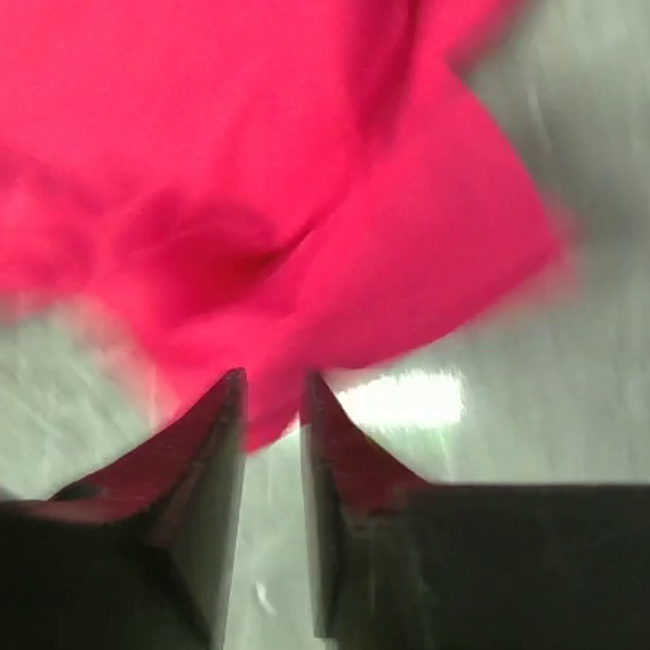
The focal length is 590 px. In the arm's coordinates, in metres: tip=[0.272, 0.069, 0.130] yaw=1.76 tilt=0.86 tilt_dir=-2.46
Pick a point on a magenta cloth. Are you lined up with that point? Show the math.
Magenta cloth: at (236, 151)
Where the gripper would land, going straight down: (408, 323)
Error right in the picture ≈ -0.078 m
Error up in the picture ≈ 0.072 m
Picture right, in the arm's axes = (cos(yaw), sin(yaw)) = (cos(1.76), sin(1.76)) = (-0.188, 0.982)
Picture up, in the arm's axes = (-sin(yaw), cos(yaw)) = (-0.982, -0.188)
Move = error right × picture right + error up × picture up = -0.078 × (-0.188, 0.982) + 0.072 × (-0.982, -0.188) = (-0.056, -0.090) m
New position = tip + move = (0.272, 0.069) + (-0.056, -0.090) = (0.216, -0.021) m
Distance to move = √((-0.056)² + (-0.090)²) = 0.106 m
Lined up (within 0.02 m)? 0.106 ≥ 0.02, so no
